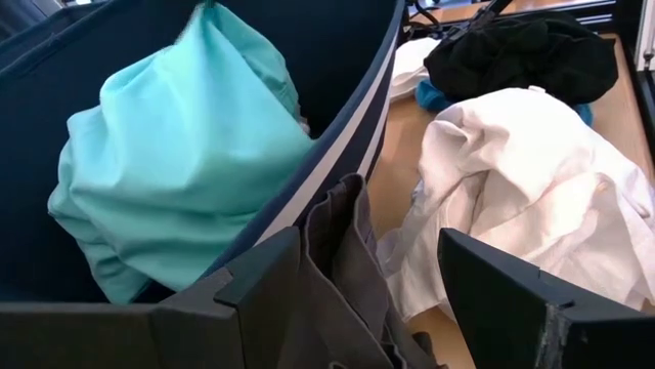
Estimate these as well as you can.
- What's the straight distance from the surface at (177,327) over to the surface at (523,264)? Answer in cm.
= 7.4
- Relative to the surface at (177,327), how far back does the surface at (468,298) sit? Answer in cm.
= 4.3
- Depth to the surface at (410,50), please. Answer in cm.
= 62.7
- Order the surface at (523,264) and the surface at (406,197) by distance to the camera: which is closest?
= surface at (523,264)
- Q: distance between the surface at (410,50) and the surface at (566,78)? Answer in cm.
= 28.2
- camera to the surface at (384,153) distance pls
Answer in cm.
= 52.5
